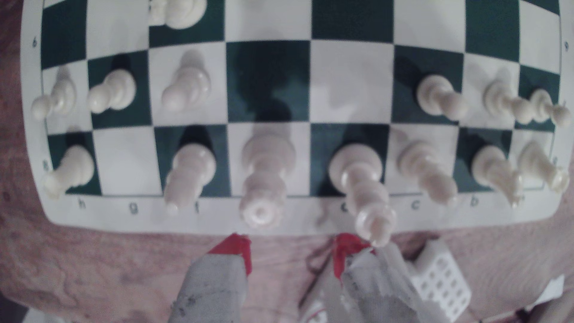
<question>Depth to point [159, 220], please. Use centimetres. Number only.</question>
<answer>18.6</answer>
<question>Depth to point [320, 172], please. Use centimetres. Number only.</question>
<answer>17.9</answer>
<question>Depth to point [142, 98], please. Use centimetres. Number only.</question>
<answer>16.0</answer>
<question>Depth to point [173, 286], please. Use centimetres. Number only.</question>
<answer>20.6</answer>
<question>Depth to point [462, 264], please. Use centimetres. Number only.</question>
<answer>20.8</answer>
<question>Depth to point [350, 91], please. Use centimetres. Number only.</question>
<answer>16.4</answer>
